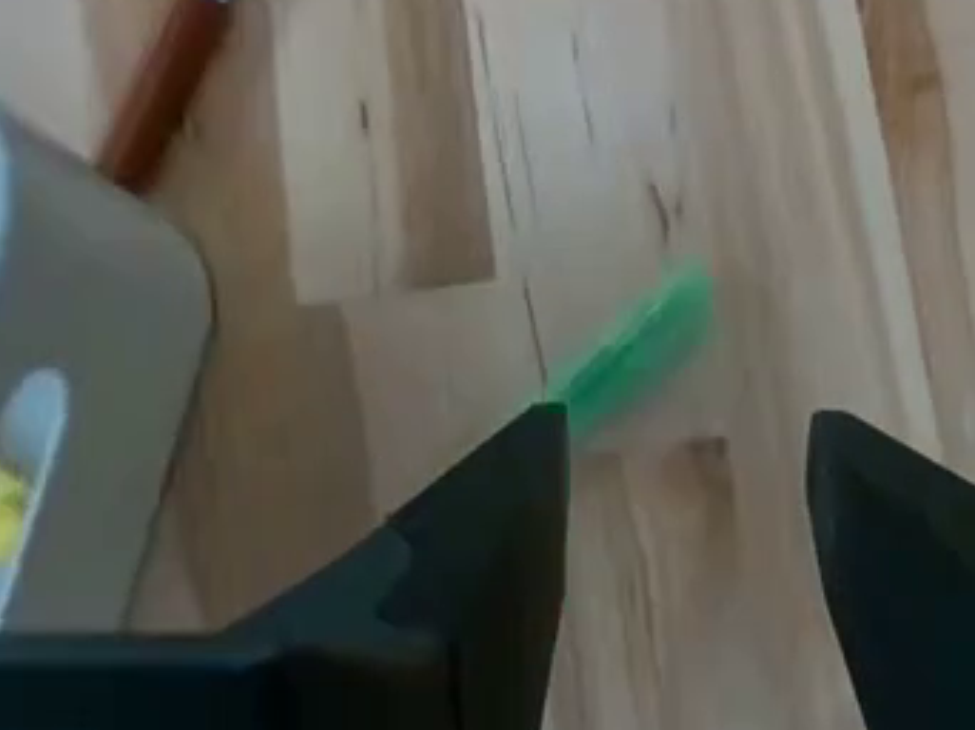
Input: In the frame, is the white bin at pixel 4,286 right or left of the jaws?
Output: Left
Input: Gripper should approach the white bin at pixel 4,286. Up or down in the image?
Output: Up
